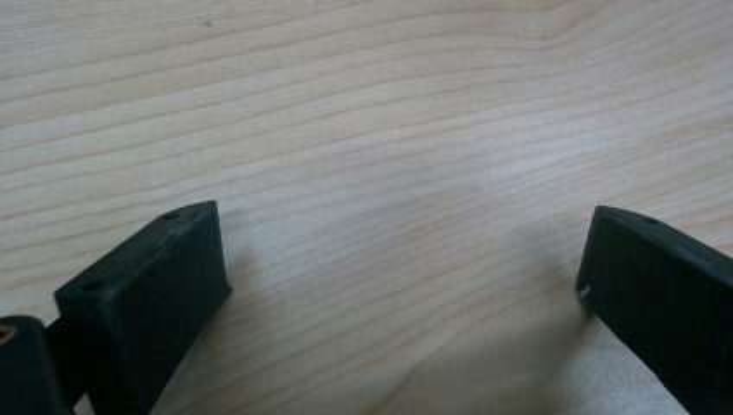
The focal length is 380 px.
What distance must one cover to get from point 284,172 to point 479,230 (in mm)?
59

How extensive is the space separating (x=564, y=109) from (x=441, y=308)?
79mm

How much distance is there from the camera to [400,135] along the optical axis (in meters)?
0.118

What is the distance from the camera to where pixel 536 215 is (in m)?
0.107

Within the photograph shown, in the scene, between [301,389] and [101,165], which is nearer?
[301,389]

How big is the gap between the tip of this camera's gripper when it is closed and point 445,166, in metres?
0.024

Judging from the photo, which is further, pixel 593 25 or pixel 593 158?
pixel 593 25

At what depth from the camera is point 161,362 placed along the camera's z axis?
0.214 feet

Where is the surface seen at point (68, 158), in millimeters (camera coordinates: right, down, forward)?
(-91, -15, 114)

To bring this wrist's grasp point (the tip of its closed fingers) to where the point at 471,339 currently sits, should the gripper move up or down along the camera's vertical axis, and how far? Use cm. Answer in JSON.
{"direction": "down", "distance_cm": 2.5}

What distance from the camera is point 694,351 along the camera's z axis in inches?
2.45

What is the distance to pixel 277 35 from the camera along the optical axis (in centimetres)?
13.6

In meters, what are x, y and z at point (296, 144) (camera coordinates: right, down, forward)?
(-0.022, -0.020, 0.117)

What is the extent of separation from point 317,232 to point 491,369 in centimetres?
5.6

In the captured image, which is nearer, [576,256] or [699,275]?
[699,275]

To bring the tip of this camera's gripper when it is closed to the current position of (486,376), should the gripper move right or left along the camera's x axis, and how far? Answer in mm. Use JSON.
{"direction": "right", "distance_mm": 19}

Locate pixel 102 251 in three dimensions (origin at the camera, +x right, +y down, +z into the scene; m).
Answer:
(-0.072, 0.012, 0.102)

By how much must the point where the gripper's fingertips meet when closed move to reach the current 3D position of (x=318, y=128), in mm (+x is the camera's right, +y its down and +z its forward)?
(-25, -33, 6)

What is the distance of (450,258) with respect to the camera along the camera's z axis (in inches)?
4.01

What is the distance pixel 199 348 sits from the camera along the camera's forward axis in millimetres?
92

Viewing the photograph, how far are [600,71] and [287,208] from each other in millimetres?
118

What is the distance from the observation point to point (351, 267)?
0.101m

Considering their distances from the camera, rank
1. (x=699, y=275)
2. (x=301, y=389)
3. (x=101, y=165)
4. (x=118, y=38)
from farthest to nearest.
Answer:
1. (x=118, y=38)
2. (x=101, y=165)
3. (x=301, y=389)
4. (x=699, y=275)

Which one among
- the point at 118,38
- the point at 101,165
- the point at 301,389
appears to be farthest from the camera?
the point at 118,38

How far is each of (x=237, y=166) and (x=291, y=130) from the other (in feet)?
0.066

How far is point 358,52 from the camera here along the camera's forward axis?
13.3 cm

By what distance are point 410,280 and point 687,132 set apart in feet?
0.341
